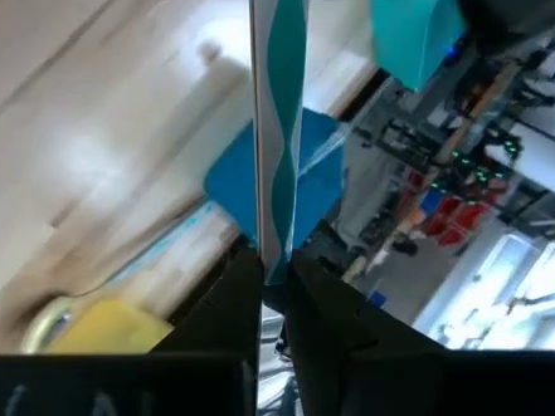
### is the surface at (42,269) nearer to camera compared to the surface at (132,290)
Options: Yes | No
Yes

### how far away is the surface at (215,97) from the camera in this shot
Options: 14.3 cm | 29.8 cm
29.8 cm

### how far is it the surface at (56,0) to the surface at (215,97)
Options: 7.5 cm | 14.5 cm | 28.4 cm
14.5 cm

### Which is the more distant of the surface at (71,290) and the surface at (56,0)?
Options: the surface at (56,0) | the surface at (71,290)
the surface at (71,290)

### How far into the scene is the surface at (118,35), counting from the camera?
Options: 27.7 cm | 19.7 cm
19.7 cm

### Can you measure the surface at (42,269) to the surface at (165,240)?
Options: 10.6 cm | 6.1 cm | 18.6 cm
10.6 cm

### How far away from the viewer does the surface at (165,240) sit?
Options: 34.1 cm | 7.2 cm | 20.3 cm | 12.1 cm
34.1 cm

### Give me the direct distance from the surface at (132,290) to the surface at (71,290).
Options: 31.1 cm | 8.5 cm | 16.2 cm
8.5 cm

